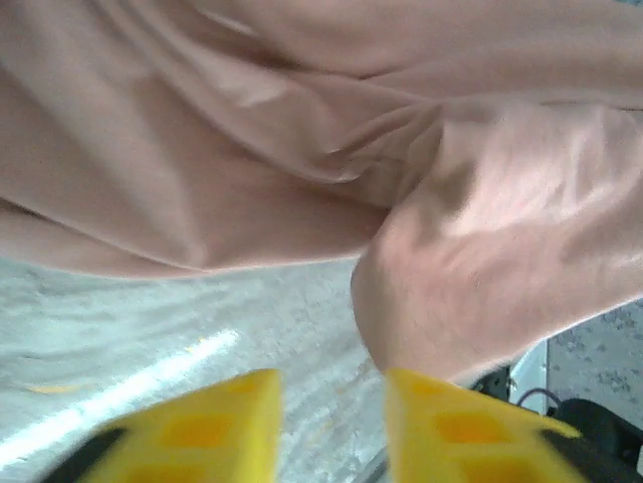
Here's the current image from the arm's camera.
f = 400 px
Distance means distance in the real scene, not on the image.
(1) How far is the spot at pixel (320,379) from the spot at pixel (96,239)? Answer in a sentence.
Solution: The distance separating the spot at pixel (320,379) and the spot at pixel (96,239) is roughly 6.7 inches.
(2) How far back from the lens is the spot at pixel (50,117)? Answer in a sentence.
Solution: The distance between the lens and the spot at pixel (50,117) is 5.7 inches.
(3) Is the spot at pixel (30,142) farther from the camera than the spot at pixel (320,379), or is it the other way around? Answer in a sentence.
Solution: For the spot at pixel (30,142) versus the spot at pixel (320,379), the deeper object is the spot at pixel (320,379).
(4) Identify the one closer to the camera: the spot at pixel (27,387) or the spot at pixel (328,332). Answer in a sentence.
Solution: Between the spot at pixel (27,387) and the spot at pixel (328,332), the one that comes first in depth is the spot at pixel (27,387).
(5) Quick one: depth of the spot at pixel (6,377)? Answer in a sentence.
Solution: The spot at pixel (6,377) has a depth from the camera of 5.6 inches.
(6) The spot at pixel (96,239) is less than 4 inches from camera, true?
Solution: no
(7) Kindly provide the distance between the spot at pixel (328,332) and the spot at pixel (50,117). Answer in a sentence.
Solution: Measured point to point, the spot at pixel (328,332) and the spot at pixel (50,117) are 7.6 inches apart.
